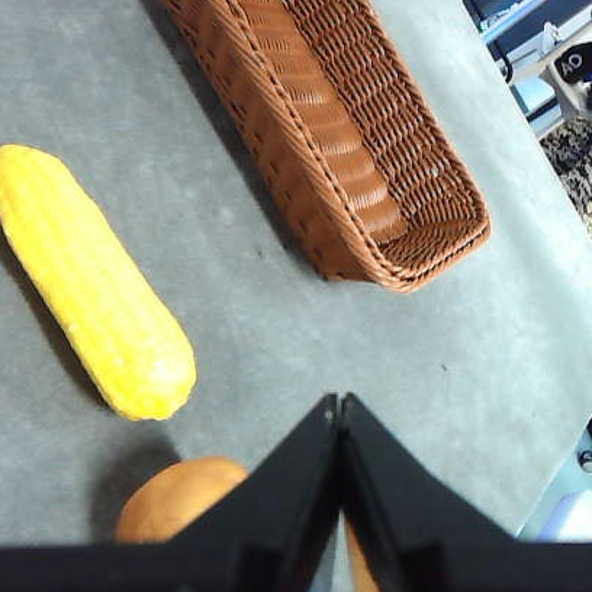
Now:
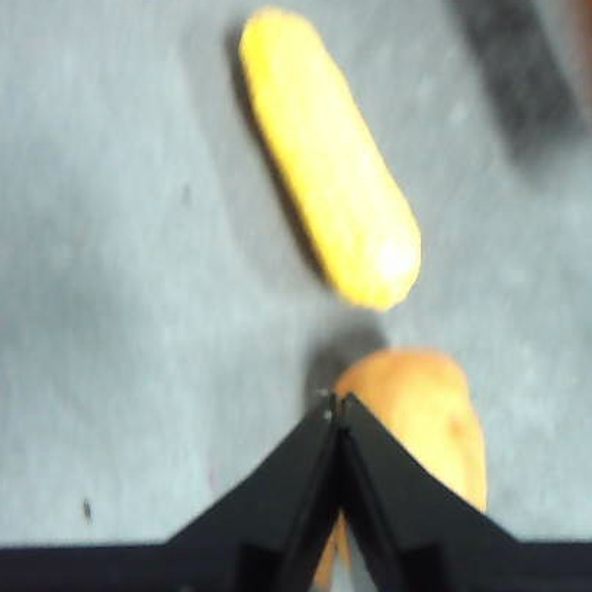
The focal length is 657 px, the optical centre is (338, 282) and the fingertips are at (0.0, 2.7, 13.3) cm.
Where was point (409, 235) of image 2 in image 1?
[181, 349]
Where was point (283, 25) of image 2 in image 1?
[27, 156]
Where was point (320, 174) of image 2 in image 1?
[81, 300]
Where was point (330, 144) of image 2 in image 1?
[88, 269]
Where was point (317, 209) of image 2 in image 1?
[83, 334]
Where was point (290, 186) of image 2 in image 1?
[53, 313]
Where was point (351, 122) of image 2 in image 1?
[110, 244]
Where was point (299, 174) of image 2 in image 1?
[61, 301]
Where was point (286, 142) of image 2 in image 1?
[43, 270]
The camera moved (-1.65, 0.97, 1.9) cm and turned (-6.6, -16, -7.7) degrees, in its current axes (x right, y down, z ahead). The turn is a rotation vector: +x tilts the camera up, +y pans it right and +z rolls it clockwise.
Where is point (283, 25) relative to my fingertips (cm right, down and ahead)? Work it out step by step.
Match in image 1: (27, 156)
Lens distortion: small
Without the rotation = (27, 156) rotated by (6.6, 16, 7.7) degrees = (247, 62)
Shift in y = 62 - 25 = 37 px
Pixels from centre = 62 - 282 = -220 px
Depth = (focal length * move down - pixels from centre * move ahead) / shift = (657 * 0.97 - (-220) * 1.9) / 37 = (637.29 - (-418)) / 37 = 1055.29 / 37 = 28.5 cm
Right of the camera = (x - centre x) * depth / focal length = (283 - 338) * 28.5 / 657 = -2.4 cm
Down from the camera = (y - centre y) * depth / focal length = (25 - 282) * 28.5 / 657 = -11.1 cm
Offset = (right, down, depth) - fingertips = (-2.4, -11.1, 28.5) - (0.0, 2.7, 13.3) = (-2.4, -13.8, 15.2) cm
Between the fingers? no
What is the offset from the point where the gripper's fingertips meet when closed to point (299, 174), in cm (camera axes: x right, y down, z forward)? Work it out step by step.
Match in image 1: (61, 301)
Lens distortion: small
Without the rotation = (61, 301) rotated by (6.6, 16, 7.7) degrees = (263, 203)
Shift in x = 263 - 299 = -36 px
Pixels from centre = 263 - 338 = -75 px
Depth = (focal length * move right - pixels from centre * move ahead) / shift = (657 * (-1.65) - (-75) * 1.9) / (-36) = (-1084.05 - (-142.5)) / (-36) = -941.55 / (-36) = 26.2 cm
Right of the camera = (x - centre x) * depth / focal length = (299 - 338) * 26.2 / 657 = -1.6 cm
Down from the camera = (y - centre y) * depth / focal length = (174 - 282) * 26.2 / 657 = -4.3 cm
Offset = (right, down, depth) - fingertips = (-1.6, -4.3, 26.2) - (0.0, 2.7, 13.3) = (-1.6, -7.0, 12.9) cm
Between the fingers? no
